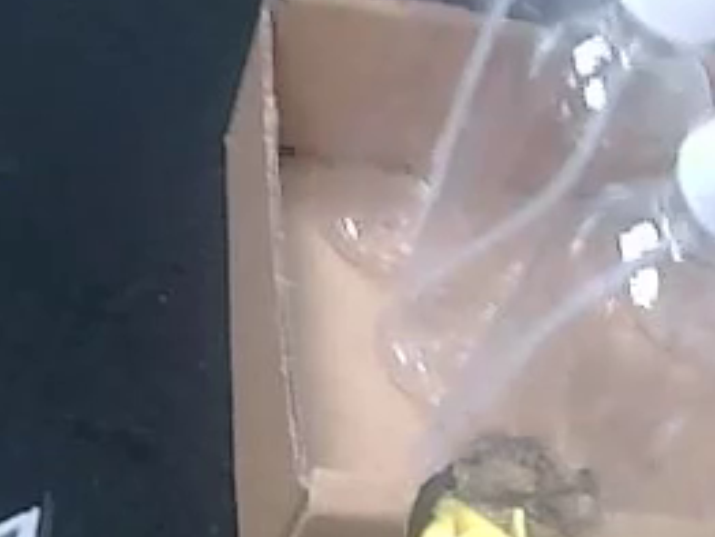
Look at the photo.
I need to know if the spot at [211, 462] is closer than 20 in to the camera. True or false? True
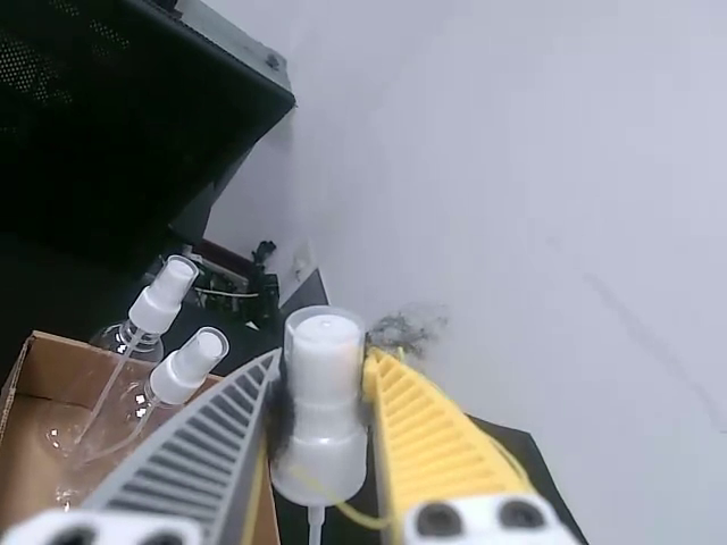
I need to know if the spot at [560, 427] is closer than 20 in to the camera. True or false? False
